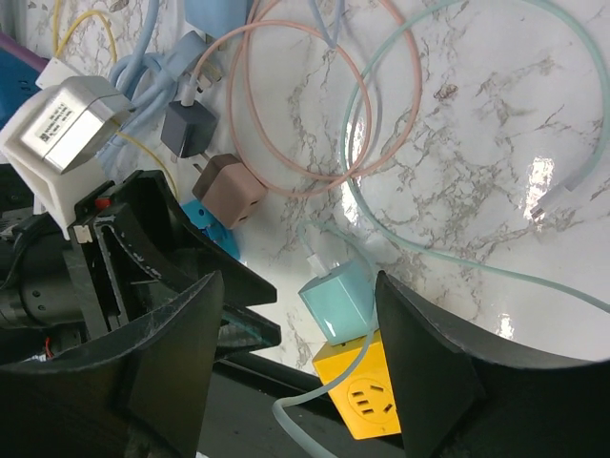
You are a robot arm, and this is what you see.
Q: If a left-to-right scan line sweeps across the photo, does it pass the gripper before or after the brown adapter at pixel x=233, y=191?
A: After.
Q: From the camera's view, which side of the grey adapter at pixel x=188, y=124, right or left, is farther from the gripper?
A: Left.
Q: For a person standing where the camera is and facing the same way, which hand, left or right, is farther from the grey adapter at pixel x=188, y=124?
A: Right.
